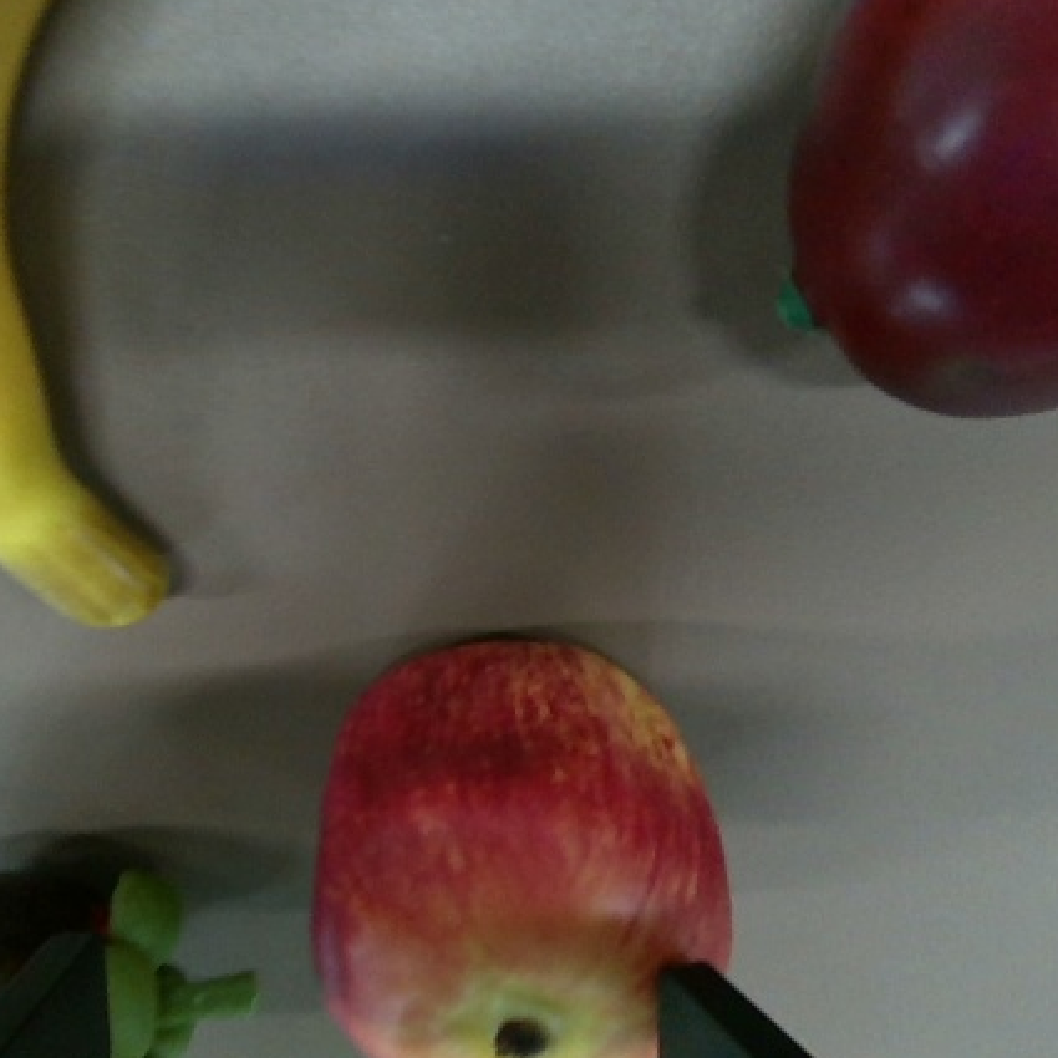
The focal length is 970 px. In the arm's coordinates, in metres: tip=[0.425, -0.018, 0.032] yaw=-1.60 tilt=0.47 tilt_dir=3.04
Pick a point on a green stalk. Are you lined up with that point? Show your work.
Green stalk: at (133, 1001)
Where the gripper would land: (395, 950)
Offset right in the picture ≈ -0.053 m
Offset up in the picture ≈ -0.027 m
Picture right, in the arm's axes = (cos(yaw), sin(yaw)) = (cos(-1.60), sin(-1.60)) = (-0.029, -1.000)
Picture up, in the arm's axes = (-sin(yaw), cos(yaw)) = (1.000, -0.029)
Move = offset right * picture right + offset up * picture up = -0.053 * (-0.029, -1.000) + (-0.027) * (1.000, -0.029) = (-0.025, 0.054) m
Goal = tip + move = (0.425, -0.018) + (-0.025, 0.054) = (0.400, 0.036) m
Distance to move = sqrt((-0.025)^2 + 0.054^2) = 0.060 m
Lined up (within 0.02 m)? 0.060 >= 0.02, so no
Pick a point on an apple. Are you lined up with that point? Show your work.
Apple: at (519, 872)
Where the gripper would land: (395, 950)
Offset right in the picture ≈ 0.020 m
Offset up in the picture ≈ 0.029 m
Picture right, in the arm's axes = (cos(yaw), sin(yaw)) = (cos(-1.60), sin(-1.60)) = (-0.029, -1.000)
Picture up, in the arm's axes = (-sin(yaw), cos(yaw)) = (1.000, -0.029)
Move = offset right * picture right + offset up * picture up = 0.020 * (-0.029, -1.000) + 0.029 * (1.000, -0.029) = (0.028, -0.021) m
Goal = tip + move = (0.425, -0.018) + (0.028, -0.021) = (0.453, -0.039) m
Distance to move = sqrt(0.028^2 + (-0.021)^2) = 0.035 m
Lined up (within 0.02 m)? 0.035 >= 0.02, so no
